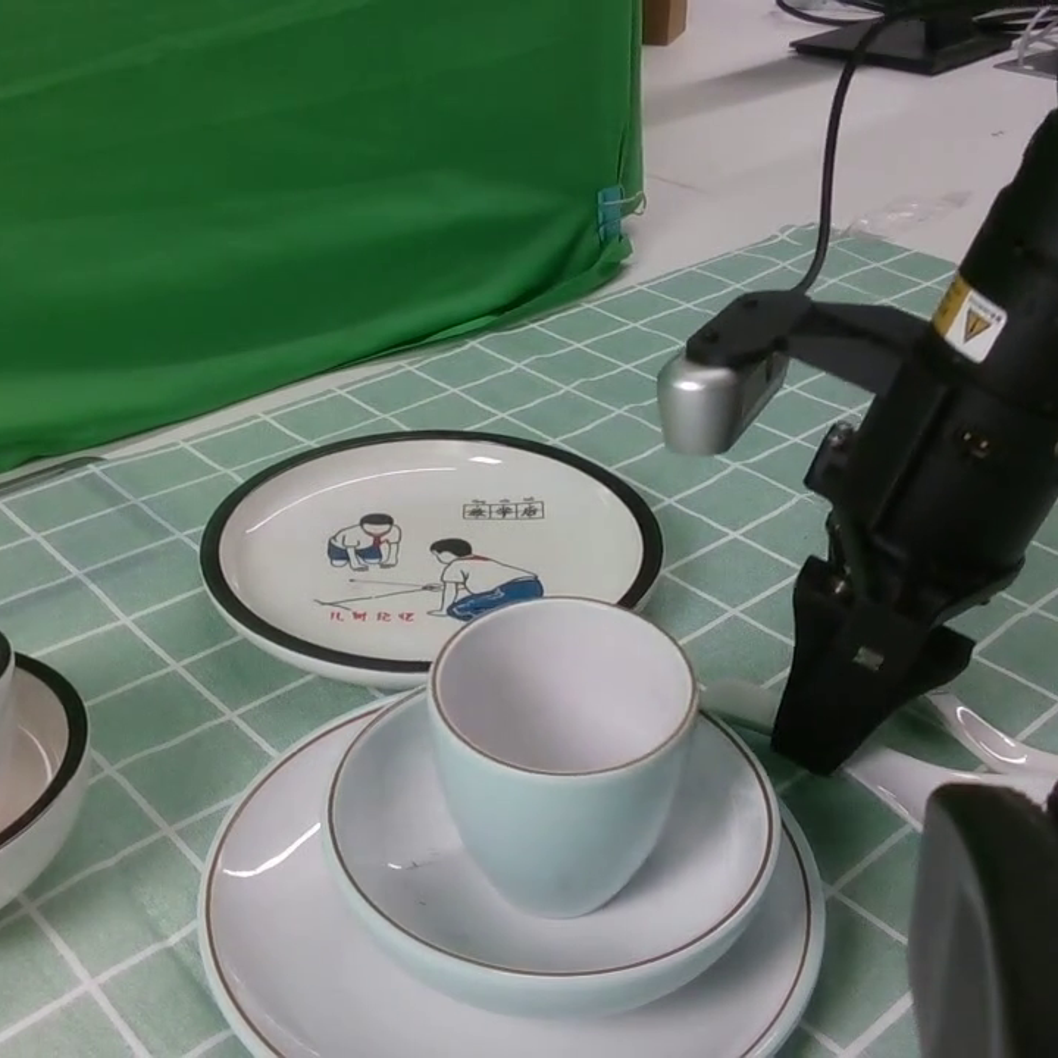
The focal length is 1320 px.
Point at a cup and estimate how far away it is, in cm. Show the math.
Position in the image: (563, 688)
Opposite edges: (507, 899), (589, 600)
Size in the image = √((589 - 507)² + (899 - 600)²) = 310 px
True size ≈ 8.8 cm
Depth = focal length · true size / size in the image = 1320 · 8.8 / 310 = 37.5 cm
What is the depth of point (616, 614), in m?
0.383
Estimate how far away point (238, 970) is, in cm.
36.5
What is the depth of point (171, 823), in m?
0.438
